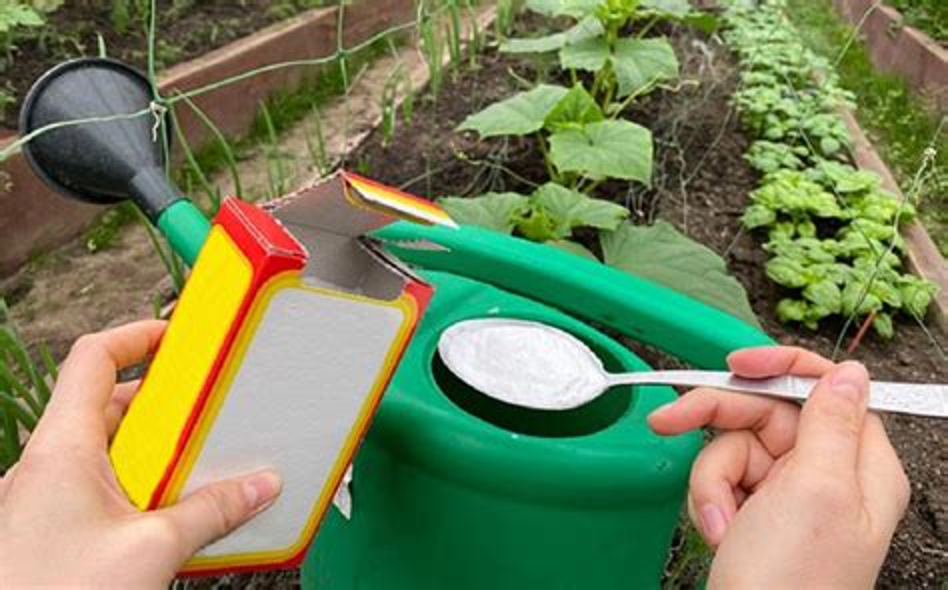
**Judging by depth only, is the watering can handle at pixel 579,291 nearer to the viewer than the cardboard package?**
No.

**Work out how far the point at 213,459 is from the camera's viewpoint.**
57.1 cm.

**Range to the watering can opening?**
70.0 cm.

**How far does the point at 195,441 lie from the point of view of this shot?**
56.3 cm.

